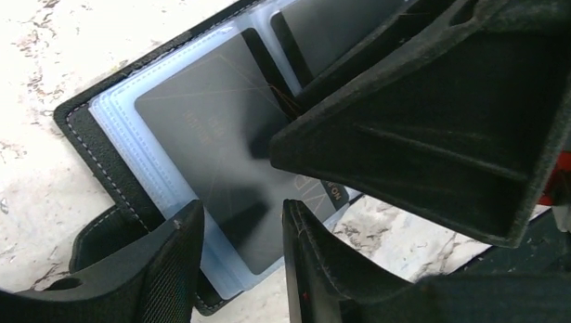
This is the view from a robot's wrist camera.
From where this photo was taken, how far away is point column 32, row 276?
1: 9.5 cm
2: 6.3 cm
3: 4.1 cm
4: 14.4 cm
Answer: 4
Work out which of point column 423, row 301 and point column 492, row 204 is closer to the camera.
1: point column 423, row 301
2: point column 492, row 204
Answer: 1
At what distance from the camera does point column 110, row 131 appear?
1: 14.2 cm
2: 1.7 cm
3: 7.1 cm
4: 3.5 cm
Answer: 1
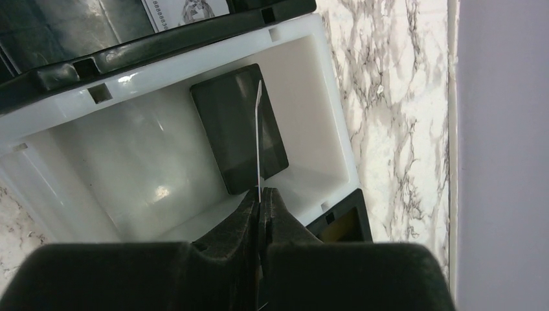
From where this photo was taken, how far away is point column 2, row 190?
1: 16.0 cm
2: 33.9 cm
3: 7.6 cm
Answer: 1
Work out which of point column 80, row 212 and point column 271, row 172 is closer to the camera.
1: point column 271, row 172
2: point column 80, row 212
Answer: 2
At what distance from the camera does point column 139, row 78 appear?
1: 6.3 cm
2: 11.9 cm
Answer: 2
